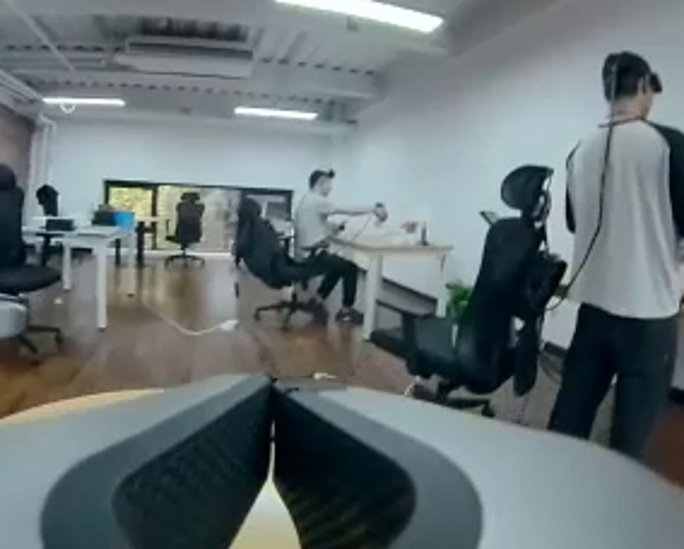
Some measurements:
**please estimate depth for pixel (425,174)
In cm, please. Tell me briefly.**
400 cm, roughly.

**What's the distance from my viewpoint to pixel (499,210), in cm? Tell me briefly.**
Close to 306 cm.

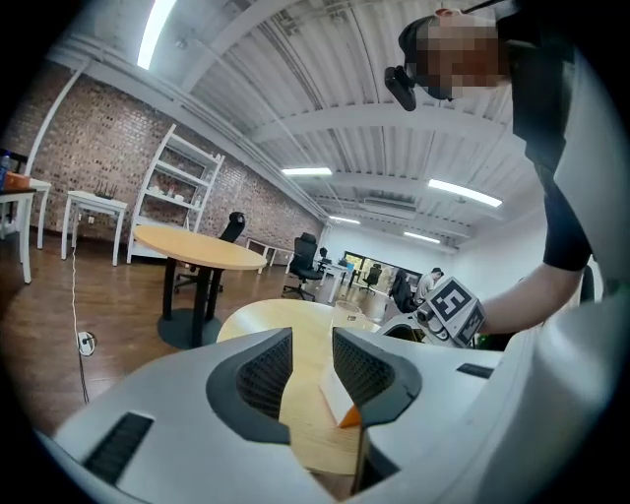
**please estimate depth for pixel (318,182)
In cm, please. Tell me briefly.**
409 cm, roughly.

**What's the distance from my viewpoint to pixel (265,237), in cm? Tell me briefly.**
Close to 427 cm.

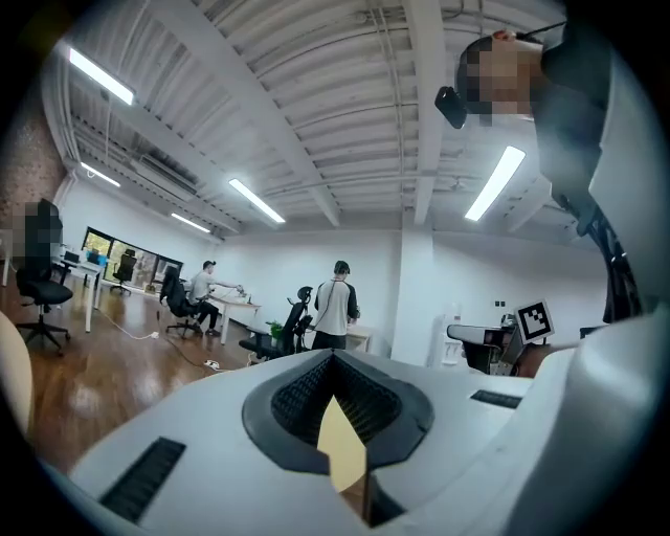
**please estimate depth for pixel (359,141)
In cm, please. Tell me briefly.**
165 cm, roughly.

**What's the distance from my viewpoint to pixel (357,164), in cm? Tell me briefly.**
Close to 202 cm.

